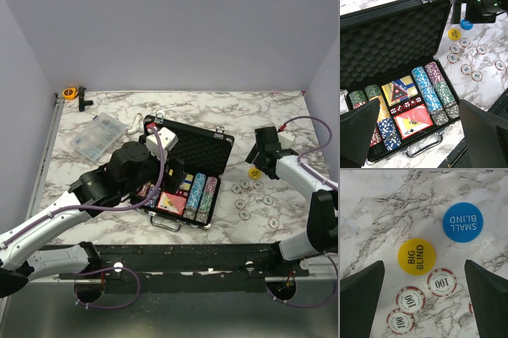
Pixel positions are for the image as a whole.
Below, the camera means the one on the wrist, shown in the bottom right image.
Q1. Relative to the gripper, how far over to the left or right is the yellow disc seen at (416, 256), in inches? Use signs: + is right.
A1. -0.5

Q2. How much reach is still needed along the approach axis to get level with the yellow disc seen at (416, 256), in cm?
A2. 3.8

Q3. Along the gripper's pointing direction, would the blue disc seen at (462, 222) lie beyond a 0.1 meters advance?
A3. Nope

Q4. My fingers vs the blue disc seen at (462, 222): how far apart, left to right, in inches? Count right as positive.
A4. 1.8

